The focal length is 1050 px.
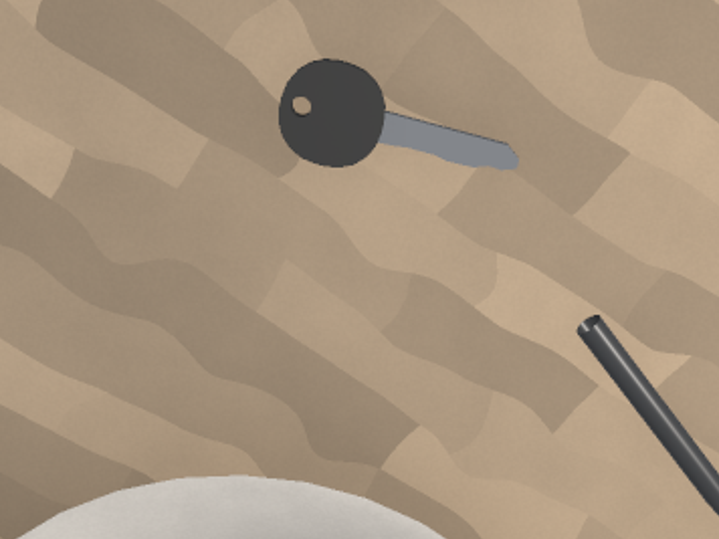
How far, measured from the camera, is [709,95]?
0.209m

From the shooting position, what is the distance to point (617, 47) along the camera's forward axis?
20.7 cm

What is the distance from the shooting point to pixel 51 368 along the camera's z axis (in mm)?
234

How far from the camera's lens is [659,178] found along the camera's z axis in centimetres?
21.5

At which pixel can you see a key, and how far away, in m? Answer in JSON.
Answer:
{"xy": [366, 122], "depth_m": 0.210}

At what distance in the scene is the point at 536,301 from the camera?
224 mm

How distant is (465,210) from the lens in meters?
0.219

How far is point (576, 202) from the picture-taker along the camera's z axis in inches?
8.56

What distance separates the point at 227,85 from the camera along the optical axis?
21.3 cm
